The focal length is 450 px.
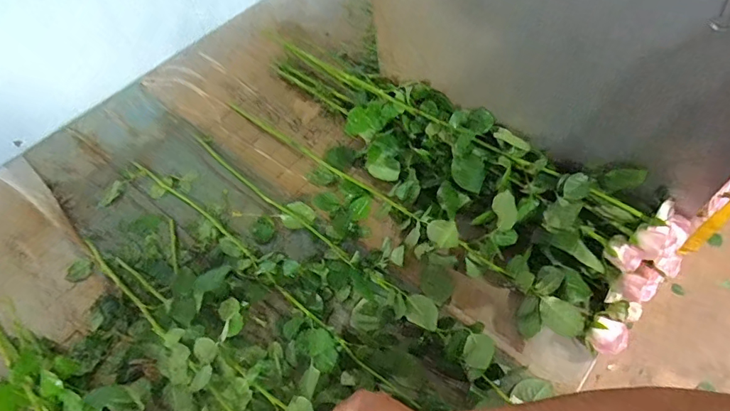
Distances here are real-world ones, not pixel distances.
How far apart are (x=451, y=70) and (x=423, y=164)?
0.155 metres

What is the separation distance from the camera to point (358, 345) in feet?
1.952

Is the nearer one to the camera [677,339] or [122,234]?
[122,234]

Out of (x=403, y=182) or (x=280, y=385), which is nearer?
(x=280, y=385)

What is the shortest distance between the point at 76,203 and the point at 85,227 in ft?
0.191

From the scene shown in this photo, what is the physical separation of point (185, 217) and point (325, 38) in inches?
19.71

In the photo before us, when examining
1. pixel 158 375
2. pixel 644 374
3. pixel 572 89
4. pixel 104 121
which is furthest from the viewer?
pixel 644 374

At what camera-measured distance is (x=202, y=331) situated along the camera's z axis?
608mm

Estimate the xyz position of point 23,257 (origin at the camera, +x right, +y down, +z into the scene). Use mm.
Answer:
(-536, 81, 712)

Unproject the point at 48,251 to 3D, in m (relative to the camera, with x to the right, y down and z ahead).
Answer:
(-0.499, 0.072, 0.714)

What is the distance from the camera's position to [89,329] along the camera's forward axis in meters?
0.643

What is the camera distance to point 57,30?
930 mm

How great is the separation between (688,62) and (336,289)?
1.597 ft

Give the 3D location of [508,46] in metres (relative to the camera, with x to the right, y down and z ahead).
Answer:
(0.176, -0.194, 0.555)

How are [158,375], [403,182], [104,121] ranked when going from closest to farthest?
[158,375] < [403,182] < [104,121]

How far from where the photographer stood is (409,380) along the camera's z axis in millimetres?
570

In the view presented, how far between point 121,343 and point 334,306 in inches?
11.81

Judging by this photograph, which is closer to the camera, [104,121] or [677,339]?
[104,121]

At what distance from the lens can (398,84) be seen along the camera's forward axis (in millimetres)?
749

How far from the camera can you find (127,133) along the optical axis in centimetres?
85.5

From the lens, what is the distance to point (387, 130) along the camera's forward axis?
73.7 centimetres

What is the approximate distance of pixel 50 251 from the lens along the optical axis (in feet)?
2.344

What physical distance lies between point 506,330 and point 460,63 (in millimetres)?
371
